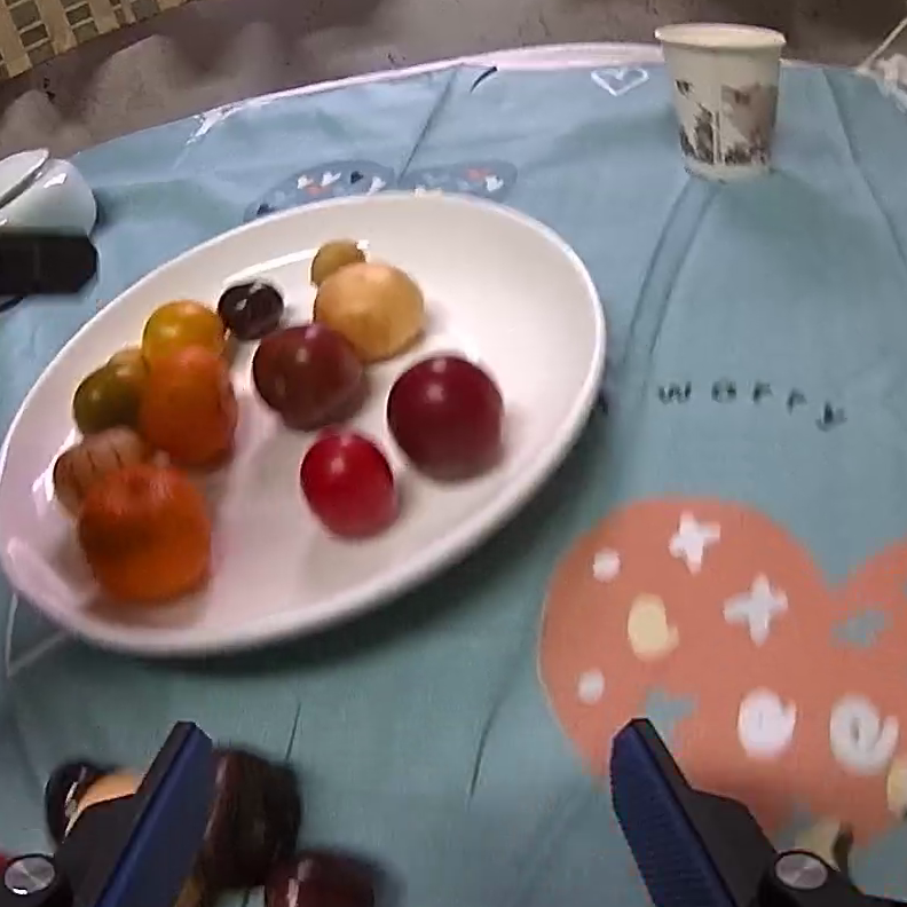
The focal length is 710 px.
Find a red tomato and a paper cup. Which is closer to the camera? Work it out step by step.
Red tomato: at (346, 479), depth ≈ 21.2 cm
Paper cup: at (727, 70), depth ≈ 26.6 cm
Comparison: 21.2 < 26.6
Answer: red tomato
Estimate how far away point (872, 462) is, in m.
0.202
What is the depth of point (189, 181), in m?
0.443
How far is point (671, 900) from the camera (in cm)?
8.6
